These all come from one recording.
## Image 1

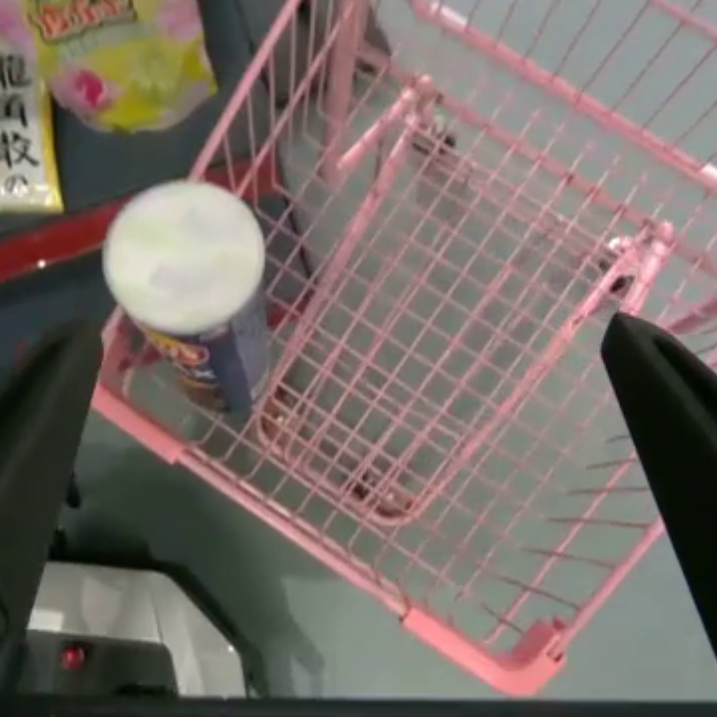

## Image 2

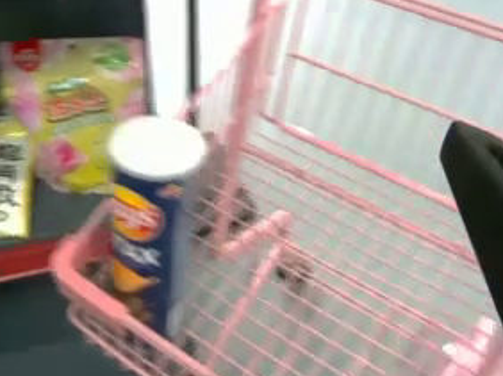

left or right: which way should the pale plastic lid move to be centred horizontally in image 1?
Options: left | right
right
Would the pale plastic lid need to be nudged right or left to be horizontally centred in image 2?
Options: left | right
right
